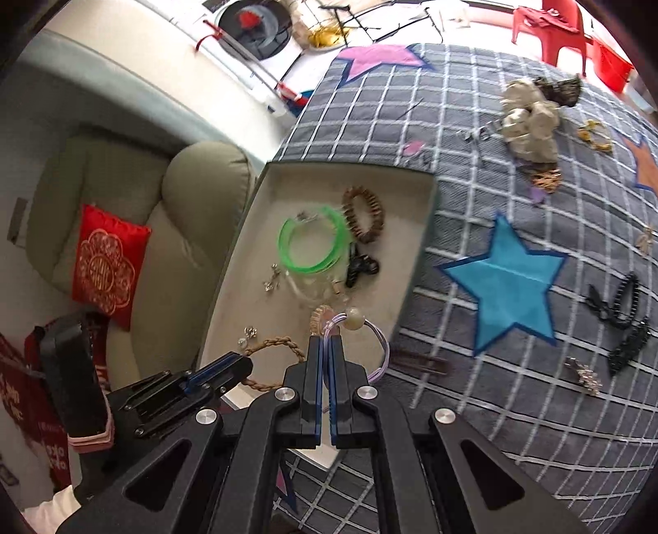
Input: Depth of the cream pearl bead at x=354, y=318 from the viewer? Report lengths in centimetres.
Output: The cream pearl bead at x=354, y=318 sits about 13.8cm away.
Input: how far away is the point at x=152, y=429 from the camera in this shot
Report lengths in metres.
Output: 0.113m, roughly.
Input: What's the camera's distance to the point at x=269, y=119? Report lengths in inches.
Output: Roughly 43.0in from the viewpoint.
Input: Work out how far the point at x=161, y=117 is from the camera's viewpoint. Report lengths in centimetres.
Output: About 58.3cm from the camera.
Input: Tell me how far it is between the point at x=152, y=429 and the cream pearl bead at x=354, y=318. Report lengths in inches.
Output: I get 5.8in.
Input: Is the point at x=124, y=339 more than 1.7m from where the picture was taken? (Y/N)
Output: N
